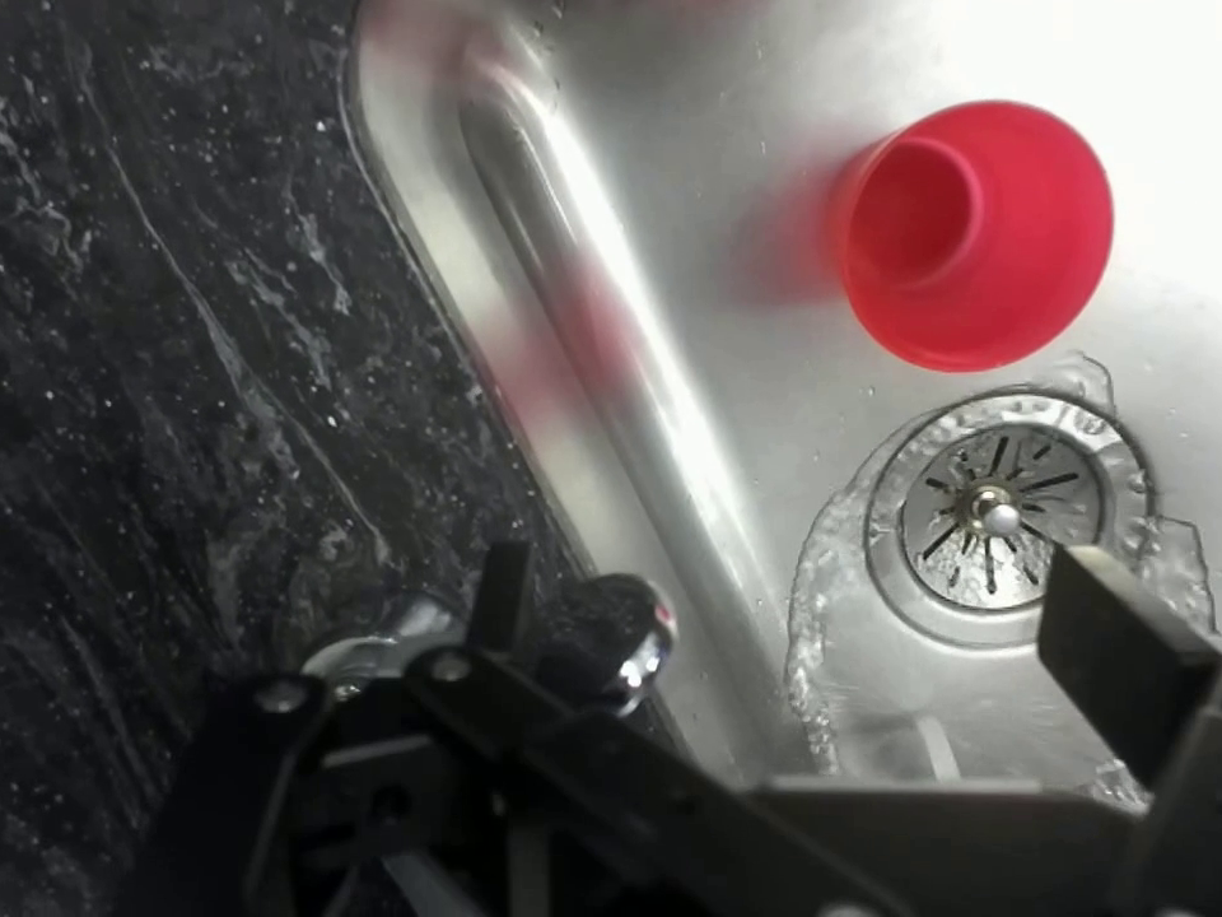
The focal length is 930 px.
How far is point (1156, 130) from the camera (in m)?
0.338
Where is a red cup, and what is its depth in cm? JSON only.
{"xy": [973, 199], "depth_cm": 34.2}
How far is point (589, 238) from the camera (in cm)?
33.5
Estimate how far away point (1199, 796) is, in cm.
8.6
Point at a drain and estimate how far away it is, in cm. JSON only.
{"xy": [1012, 479], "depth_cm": 40.1}
